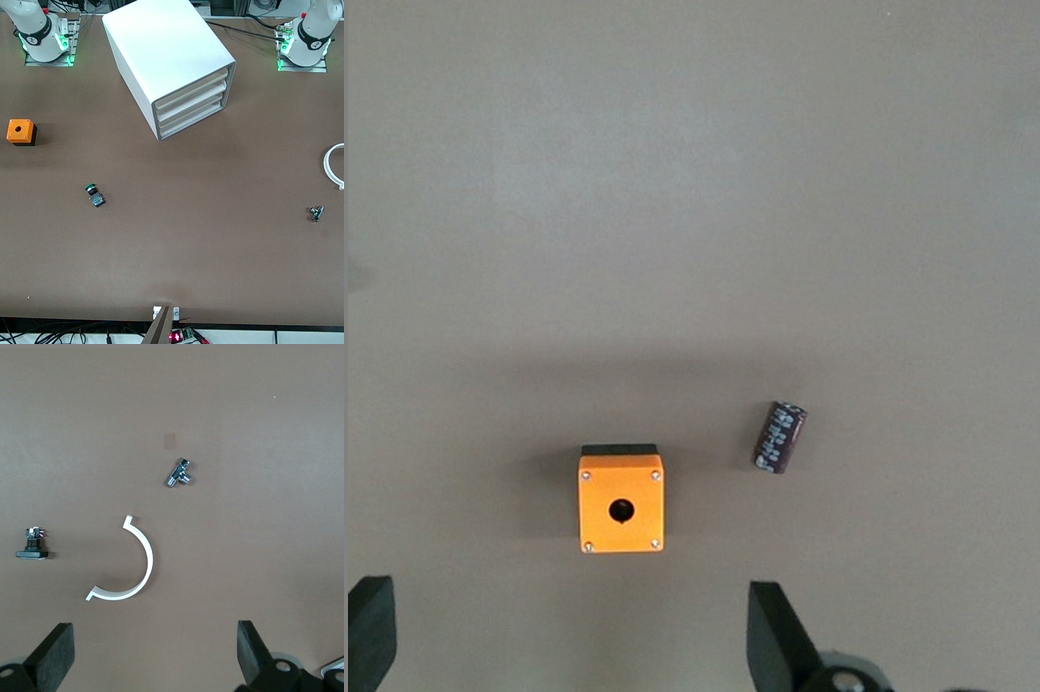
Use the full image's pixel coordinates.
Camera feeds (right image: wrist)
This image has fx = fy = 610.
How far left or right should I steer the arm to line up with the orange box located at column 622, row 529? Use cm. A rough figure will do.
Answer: right 2
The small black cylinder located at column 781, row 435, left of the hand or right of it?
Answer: right
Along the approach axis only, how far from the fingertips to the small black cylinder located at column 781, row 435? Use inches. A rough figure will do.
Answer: 15
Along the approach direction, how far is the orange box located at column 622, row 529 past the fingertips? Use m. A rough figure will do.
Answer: 0.34
